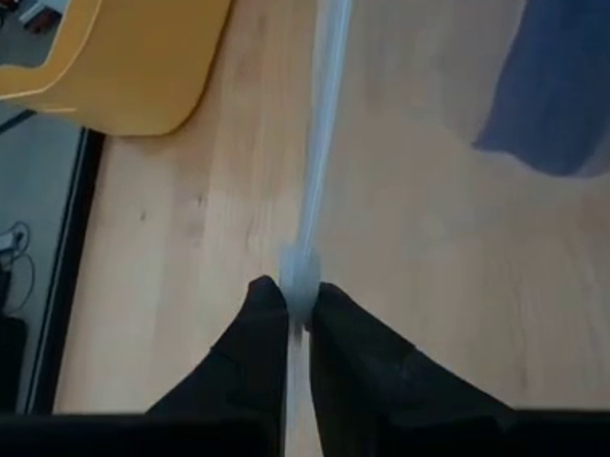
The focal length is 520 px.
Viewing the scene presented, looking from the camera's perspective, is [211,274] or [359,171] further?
[211,274]

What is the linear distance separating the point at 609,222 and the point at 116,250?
1.214ft

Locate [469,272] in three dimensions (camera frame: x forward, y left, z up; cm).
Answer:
(27.1, -8.1, -2.2)

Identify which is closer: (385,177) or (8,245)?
(385,177)

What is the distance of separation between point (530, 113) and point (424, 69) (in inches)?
2.79

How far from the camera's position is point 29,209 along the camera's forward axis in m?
2.288

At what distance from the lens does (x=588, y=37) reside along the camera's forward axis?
269 mm

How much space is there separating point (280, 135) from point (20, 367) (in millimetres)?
1993

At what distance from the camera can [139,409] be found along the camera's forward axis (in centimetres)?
38.0

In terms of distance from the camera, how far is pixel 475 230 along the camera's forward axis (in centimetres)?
27.5

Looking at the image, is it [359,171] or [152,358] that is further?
[152,358]

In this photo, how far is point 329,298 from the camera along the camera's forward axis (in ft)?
0.322

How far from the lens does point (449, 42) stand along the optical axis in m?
0.313

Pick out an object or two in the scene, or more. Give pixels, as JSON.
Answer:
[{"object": "clear wrapper", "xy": [306, 248]}]

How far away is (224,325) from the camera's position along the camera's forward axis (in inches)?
13.93

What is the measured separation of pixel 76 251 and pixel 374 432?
0.477 metres

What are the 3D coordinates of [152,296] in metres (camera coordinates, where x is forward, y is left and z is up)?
(0.408, 0.123, -0.055)

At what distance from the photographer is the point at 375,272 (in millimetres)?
300
